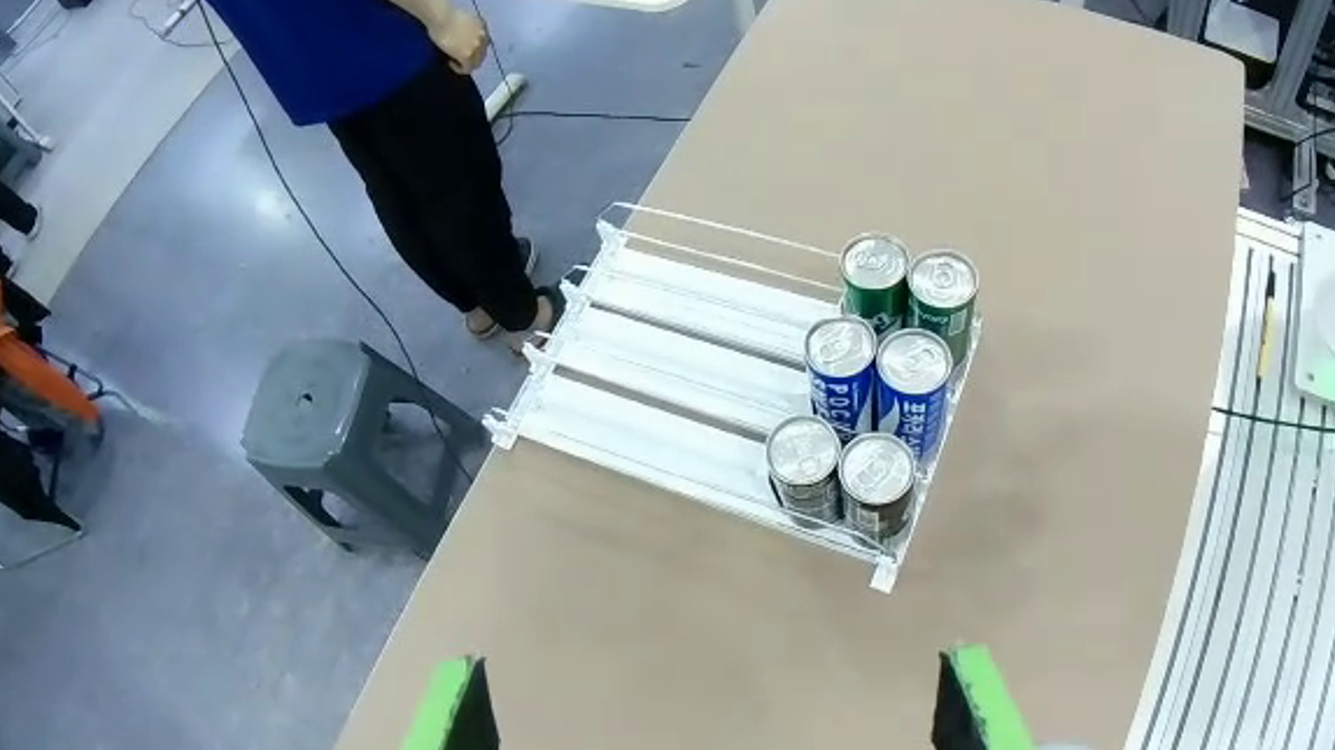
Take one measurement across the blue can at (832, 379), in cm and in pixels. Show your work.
Real size ~ 4.6 cm
Edge pixels: (809, 379), (874, 379)
Size in the image = 874 - 809 = 65 px
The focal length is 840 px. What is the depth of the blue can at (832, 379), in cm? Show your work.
Distance from the camera = focal length * real size / size in the image = 840 * 4.6 / 65 = 59.4 cm
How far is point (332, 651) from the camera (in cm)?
162.3
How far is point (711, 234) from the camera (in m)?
0.813
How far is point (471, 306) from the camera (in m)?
1.691
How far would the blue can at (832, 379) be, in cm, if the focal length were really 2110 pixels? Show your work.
Distance from the camera = focal length * real size / size in the image = 2110 * 4.6 / 65 = 149.3 cm
